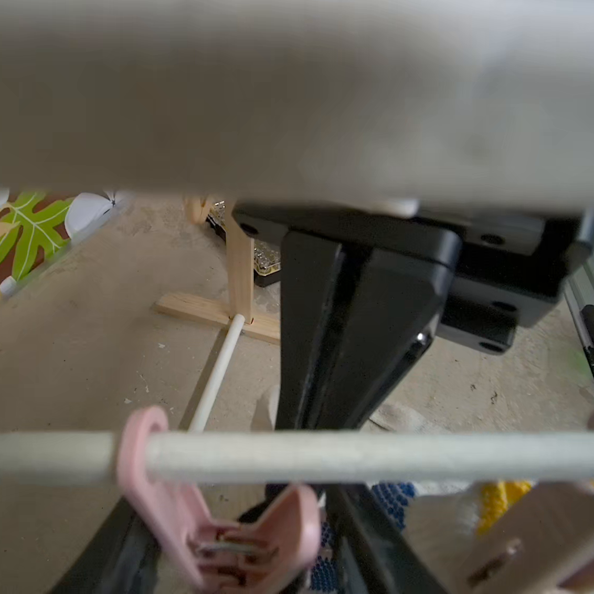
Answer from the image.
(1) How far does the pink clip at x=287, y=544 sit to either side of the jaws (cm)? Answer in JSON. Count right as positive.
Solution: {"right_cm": 0.8}
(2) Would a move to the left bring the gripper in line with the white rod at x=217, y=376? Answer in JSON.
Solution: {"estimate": true}
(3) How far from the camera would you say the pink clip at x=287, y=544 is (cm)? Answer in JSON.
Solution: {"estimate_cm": 7.3}
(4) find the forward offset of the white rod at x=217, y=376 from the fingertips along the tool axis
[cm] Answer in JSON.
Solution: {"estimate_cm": 23.3}
